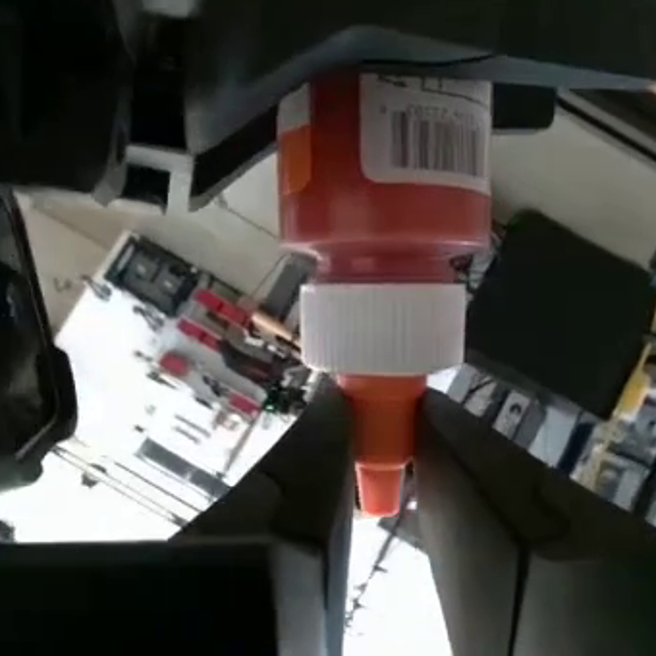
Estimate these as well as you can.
Can u tell how long the white cap is
[cm] Format: JSON
Answer:
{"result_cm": 2.4}
Across, is the white cap bigger than 3 centimeters? Format: JSON
Answer:
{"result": false}
Judging from the image, how far is the red squeeze bottle located at x=384, y=136 from the white cap located at x=381, y=328? [cm] Format: JSON
Answer:
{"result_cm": 2.6}
